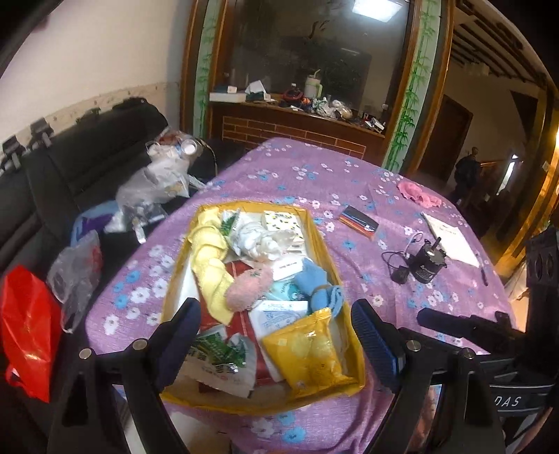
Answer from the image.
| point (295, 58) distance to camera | 42.5 inches. |
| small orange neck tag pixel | Not in view. |
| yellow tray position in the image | (354, 362) |
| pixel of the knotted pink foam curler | Not in view. |
